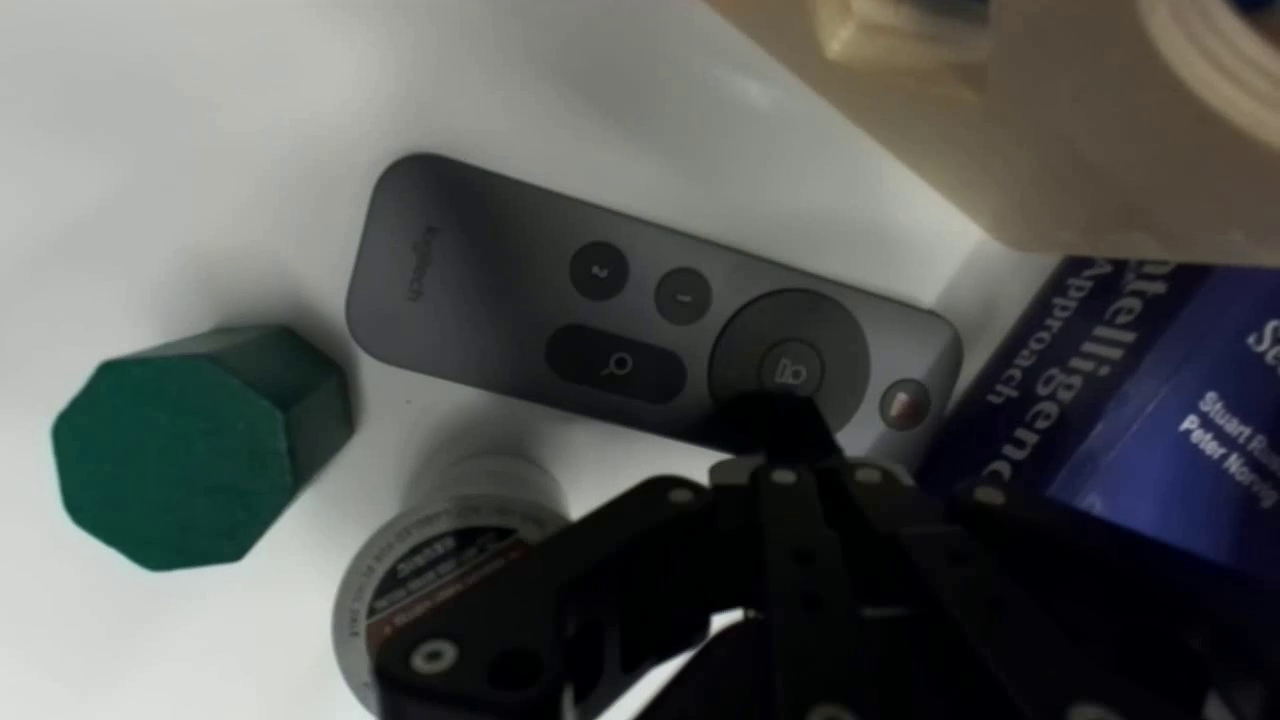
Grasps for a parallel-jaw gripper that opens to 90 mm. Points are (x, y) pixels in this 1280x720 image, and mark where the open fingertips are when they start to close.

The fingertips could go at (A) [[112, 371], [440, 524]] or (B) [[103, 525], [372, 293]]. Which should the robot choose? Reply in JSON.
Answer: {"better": "B", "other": "blocked"}

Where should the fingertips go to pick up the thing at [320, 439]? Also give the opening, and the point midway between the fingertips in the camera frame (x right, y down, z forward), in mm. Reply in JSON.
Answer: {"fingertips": [[55, 521], [362, 247]], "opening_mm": 86, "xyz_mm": [-90, 5, 151]}

